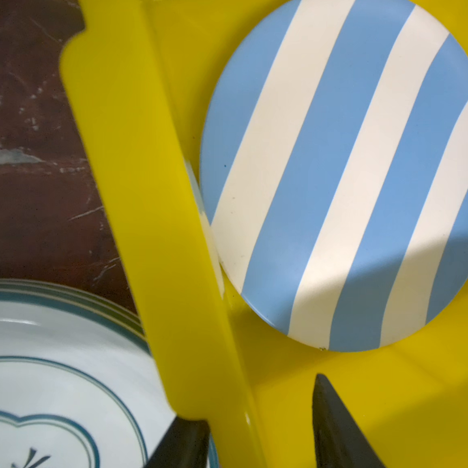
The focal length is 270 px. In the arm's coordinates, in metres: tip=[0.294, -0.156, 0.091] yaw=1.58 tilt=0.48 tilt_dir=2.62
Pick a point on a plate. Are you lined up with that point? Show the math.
Plate: pixel (350, 147)
Where the gripper would land: (230, 321)
Offset right in the image: about 0.075 m
Offset up in the image: about 0.095 m
Image right, in the arm's axes = (cos(yaw), sin(yaw)) = (cos(1.58), sin(1.58)) = (-0.009, 1.000)
Image up, in the arm's axes = (-sin(yaw), cos(yaw)) = (-1.000, -0.009)
Move = offset right * image right + offset up * image up = 0.075 * (-0.009, 1.000) + 0.095 * (-1.000, -0.009) = (-0.096, 0.074) m
Target = tip + move = (0.294, -0.156) + (-0.096, 0.074) = (0.198, -0.082) m
Length of the move = sqrt((-0.096)^2 + 0.074^2) = 0.121 m
Lined up (within 0.02 m)? 0.121 >= 0.02, so no
